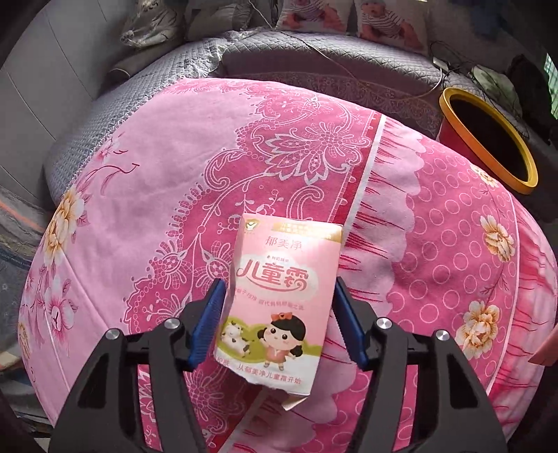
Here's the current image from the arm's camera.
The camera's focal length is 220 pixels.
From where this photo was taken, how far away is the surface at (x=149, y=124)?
~0.238 m
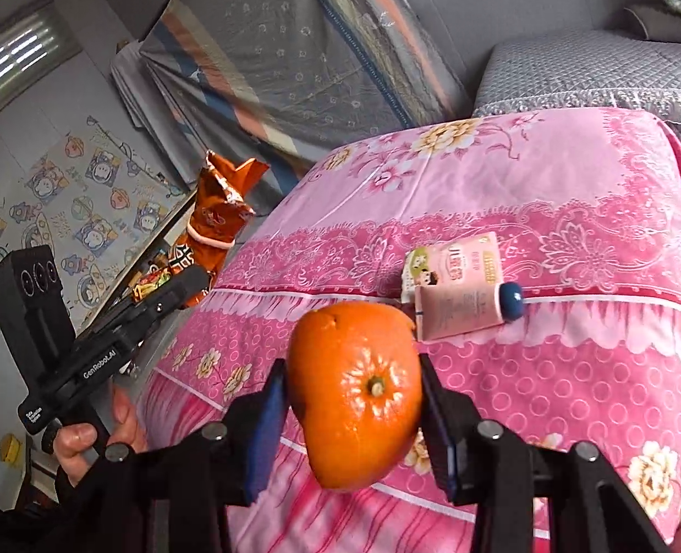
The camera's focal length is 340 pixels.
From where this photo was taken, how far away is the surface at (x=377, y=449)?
~0.089 m
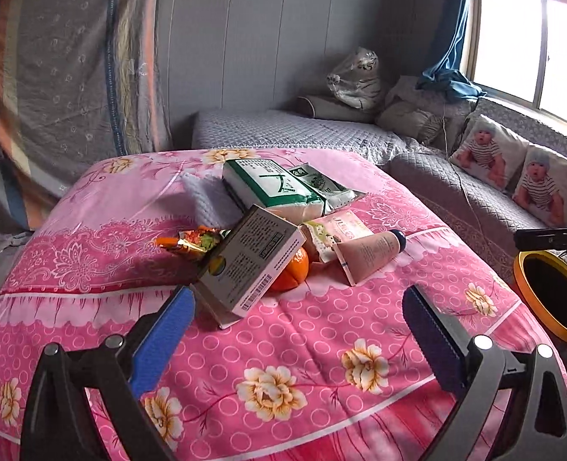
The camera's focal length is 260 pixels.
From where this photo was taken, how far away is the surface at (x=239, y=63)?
~1.560 m
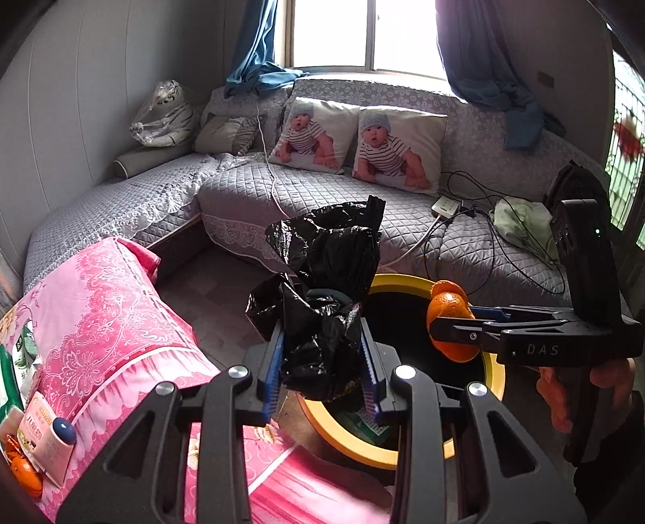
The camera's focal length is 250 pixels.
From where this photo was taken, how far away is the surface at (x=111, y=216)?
~0.736 m
